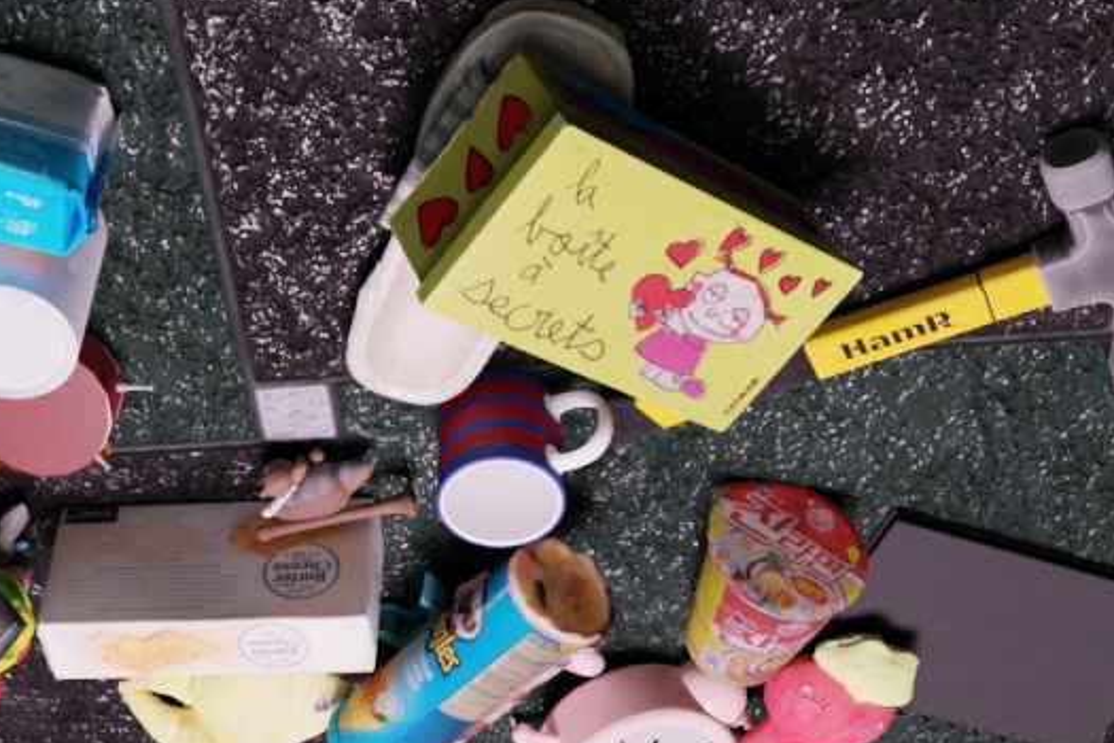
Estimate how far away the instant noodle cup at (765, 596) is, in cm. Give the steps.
Edges: (761, 480), (761, 684)
True size ≈ 12.8 cm
Size in pixels = 684 - 480 = 204 px
Focal length ≈ 1950 px
Depth = focal length * true size / size in pixels = 1950 * 12.8 / 204 = 122.4 cm
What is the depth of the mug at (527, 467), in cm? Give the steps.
Edges: (436, 442), (610, 442)
True size ≈ 10.3 cm
Size in pixels = 610 - 436 = 174 px
Depth = focal length * true size / size in pixels = 1950 * 10.3 / 174 = 115.4 cm
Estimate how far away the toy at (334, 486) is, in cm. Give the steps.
Edges: (253, 528), (415, 498)
True size ≈ 10.2 cm
Size in pixels = sqrt((415 - 253)^2 + (528 - 498)^2) = 165 px
Depth = focal length * true size / size in pixels = 1950 * 10.2 / 165 = 120.5 cm
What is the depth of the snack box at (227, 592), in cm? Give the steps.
Edges: (42, 592), (383, 586)
True size ≈ 21.6 cm
Size in pixels = sqrt((383 - 42)^2 + (592 - 586)^2) = 341 px
Depth = focal length * true size / size in pixels = 1950 * 21.6 / 341 = 123.5 cm
